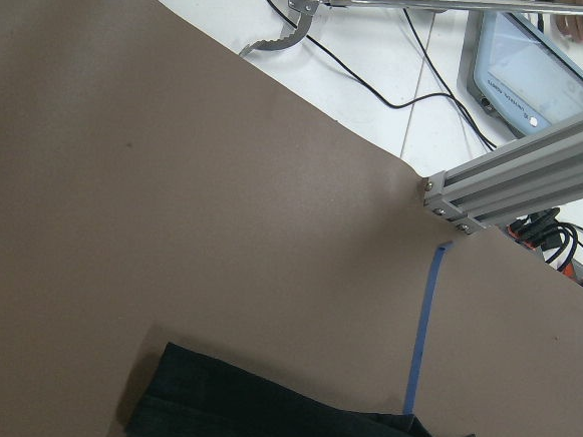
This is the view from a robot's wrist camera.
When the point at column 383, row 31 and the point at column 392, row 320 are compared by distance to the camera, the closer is the point at column 392, row 320.
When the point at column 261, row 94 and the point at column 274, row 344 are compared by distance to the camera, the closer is the point at column 274, row 344.
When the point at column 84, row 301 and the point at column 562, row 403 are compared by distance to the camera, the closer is the point at column 84, row 301.
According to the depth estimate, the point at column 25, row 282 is 26.7 cm from the camera.
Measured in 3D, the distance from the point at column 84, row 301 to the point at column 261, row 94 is 20.6 cm.
